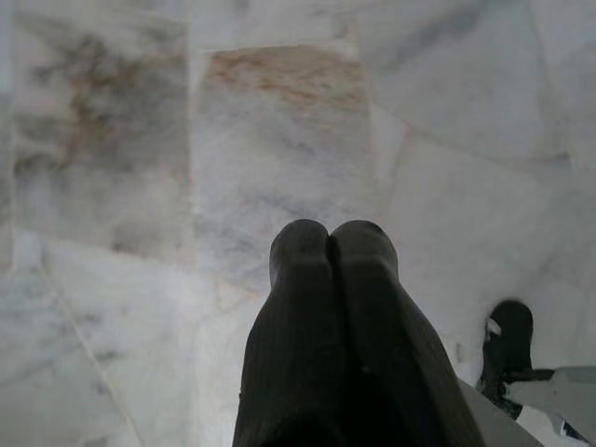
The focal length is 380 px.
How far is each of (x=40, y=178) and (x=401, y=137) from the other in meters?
0.626

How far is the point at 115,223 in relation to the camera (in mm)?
643

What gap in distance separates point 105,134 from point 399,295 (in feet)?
2.298

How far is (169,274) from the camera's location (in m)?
0.640

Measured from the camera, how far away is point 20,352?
0.640 m

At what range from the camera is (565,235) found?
0.626m

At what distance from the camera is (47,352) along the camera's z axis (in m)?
0.640

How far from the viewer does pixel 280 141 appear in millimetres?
643

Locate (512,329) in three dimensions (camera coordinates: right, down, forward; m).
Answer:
(0.343, 0.171, 0.605)

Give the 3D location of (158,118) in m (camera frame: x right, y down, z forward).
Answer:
(-0.244, -0.181, 0.648)

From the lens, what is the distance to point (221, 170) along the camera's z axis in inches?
25.35

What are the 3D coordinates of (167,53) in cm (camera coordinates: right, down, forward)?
(-23.2, -29.6, 65.1)

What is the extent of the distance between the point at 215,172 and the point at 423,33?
43.3 centimetres

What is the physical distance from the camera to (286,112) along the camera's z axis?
0.645 meters

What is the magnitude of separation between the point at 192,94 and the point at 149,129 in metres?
0.096

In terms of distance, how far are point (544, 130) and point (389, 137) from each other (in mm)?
265

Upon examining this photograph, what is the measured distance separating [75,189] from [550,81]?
83.9cm

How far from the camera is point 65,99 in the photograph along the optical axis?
653 mm
